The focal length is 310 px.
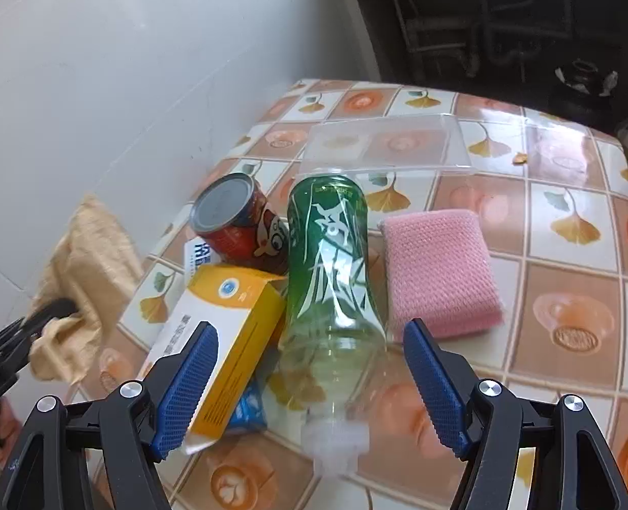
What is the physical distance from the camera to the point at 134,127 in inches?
14.29

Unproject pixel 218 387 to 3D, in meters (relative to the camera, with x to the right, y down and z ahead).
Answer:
(-0.059, 0.083, 0.176)

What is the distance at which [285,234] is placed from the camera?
0.912 ft

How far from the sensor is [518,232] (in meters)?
0.226

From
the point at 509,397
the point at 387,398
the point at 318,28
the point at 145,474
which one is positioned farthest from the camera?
the point at 318,28

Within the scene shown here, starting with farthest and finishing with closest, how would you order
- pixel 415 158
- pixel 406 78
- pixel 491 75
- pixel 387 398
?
pixel 406 78 > pixel 491 75 > pixel 415 158 > pixel 387 398

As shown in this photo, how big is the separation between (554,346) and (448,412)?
0.539 ft

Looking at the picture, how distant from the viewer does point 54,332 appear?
0.433 ft

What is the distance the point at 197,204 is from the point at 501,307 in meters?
0.249

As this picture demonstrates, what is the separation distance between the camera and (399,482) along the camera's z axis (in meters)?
0.153

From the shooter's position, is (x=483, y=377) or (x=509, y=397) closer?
(x=509, y=397)

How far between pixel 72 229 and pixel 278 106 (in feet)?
1.550

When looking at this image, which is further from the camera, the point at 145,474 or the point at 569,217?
the point at 569,217

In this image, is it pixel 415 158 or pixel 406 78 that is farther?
pixel 406 78

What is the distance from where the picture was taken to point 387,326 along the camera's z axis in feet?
0.738

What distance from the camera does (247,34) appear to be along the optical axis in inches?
19.46

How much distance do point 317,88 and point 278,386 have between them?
1.708 feet

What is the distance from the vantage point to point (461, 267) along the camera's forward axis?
19.6cm

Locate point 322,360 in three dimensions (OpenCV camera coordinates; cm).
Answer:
(0.5, 5.9, 16.7)

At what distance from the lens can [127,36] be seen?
304 mm

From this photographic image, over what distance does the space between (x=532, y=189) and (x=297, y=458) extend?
1.006 ft

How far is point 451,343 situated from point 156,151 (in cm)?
44.7

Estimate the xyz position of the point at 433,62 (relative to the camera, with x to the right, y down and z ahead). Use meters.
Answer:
(0.545, -0.871, 1.146)
